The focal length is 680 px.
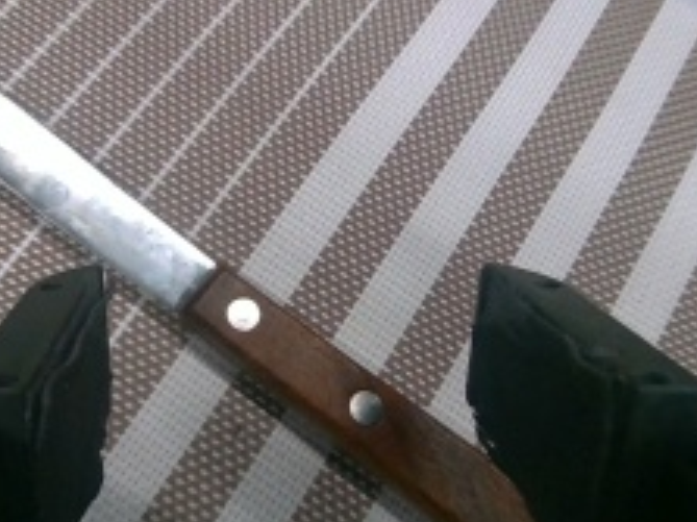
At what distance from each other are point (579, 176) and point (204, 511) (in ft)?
0.362

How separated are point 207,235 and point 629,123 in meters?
0.104

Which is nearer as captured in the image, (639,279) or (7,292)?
(7,292)

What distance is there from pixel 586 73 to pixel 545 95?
13mm

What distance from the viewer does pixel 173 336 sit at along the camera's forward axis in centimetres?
12.8

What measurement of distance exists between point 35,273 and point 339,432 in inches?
2.58

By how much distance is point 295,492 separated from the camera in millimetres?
124

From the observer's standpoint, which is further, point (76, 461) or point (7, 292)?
point (7, 292)

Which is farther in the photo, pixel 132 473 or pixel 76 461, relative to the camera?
pixel 132 473

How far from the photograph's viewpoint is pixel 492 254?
0.503 ft

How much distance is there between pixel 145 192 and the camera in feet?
0.447

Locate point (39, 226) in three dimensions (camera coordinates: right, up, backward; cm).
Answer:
(-6.2, 0.7, -12.8)

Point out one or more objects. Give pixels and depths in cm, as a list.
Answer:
- knife (195, 286): 12.7 cm

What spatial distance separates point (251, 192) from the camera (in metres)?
0.143

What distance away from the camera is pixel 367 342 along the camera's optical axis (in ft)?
0.457

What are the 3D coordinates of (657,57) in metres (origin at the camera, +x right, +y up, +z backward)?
(0.074, 0.050, -0.182)

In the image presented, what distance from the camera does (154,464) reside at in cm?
11.9

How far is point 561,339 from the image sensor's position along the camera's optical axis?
8.2cm
